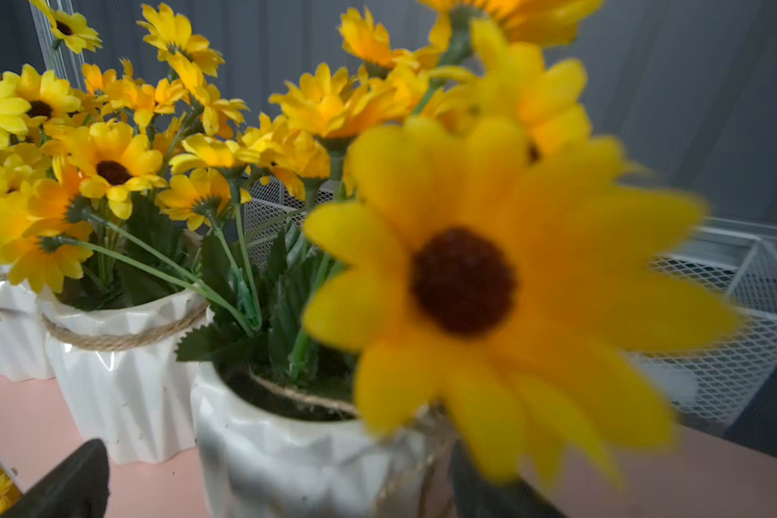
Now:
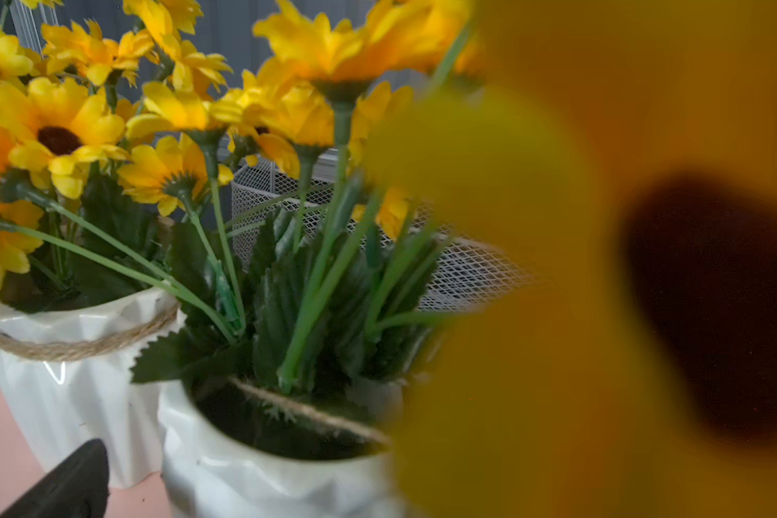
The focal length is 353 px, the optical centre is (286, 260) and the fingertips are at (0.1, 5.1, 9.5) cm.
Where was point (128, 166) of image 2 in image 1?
[166, 191]
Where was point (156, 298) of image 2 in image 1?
[187, 298]
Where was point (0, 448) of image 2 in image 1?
[50, 429]
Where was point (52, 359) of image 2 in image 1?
[103, 349]
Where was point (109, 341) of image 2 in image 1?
[149, 334]
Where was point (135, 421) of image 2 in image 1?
[168, 402]
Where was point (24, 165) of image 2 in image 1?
[90, 195]
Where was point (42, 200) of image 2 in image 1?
[101, 220]
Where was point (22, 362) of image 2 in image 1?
[78, 352]
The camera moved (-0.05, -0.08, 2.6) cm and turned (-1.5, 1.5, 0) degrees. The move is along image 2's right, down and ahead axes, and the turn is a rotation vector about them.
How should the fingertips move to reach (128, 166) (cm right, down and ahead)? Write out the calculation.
Same point in image 1: (166, 191)
Lens distortion: small
Corrected for the turn = (166, 191) rotated by (1.5, -1.5, 0) degrees = (155, 181)
Parallax in x = 155 - 128 = 27 px
Pixels from centre = 155 - 286 = -131 px
Depth = (focal length * move right - pixels from centre * move ahead) / parallax = (353 * (-0.05) - (-131) * 2.6) / 27 = (-17.65 - (-340.6)) / 27 = 322.95 / 27 = 12.0 cm
Right of the camera ~ -5.4 cm
Down from the camera ~ -3.0 cm
From the fingertips = (right, down, depth) - fingertips = (-5.4, -3.0, 12.0) - (0.1, 5.1, 9.5) = (-5.5, -8.1, 2.5) cm
Between the fingers? no
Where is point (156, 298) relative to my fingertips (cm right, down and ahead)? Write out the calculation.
Same point in image 1: (187, 298)
Lens distortion: small
Corrected for the turn = (187, 298) rotated by (1.5, -1.5, 0) degrees = (177, 289)
Parallax in x = 177 - 156 = 21 px
Pixels from centre = 177 - 286 = -109 px
Depth = (focal length * move right - pixels from centre * move ahead) / parallax = (353 * (-0.05) - (-109) * 2.6) / 21 = (-17.65 - (-283.4)) / 21 = 265.75 / 21 = 12.7 cm
Right of the camera = (x - centre x) * depth / focal length = (156 - 286) * 12.7 / 353 = -4.7 cm
Down from the camera = (y - centre y) * depth / focal length = (298 - 260) * 12.7 / 353 = 1.4 cm
From the fingertips = (right, down, depth) - fingertips = (-4.7, 1.4, 12.7) - (0.1, 5.1, 9.5) = (-4.8, -3.7, 3.2) cm
Between the fingers? no
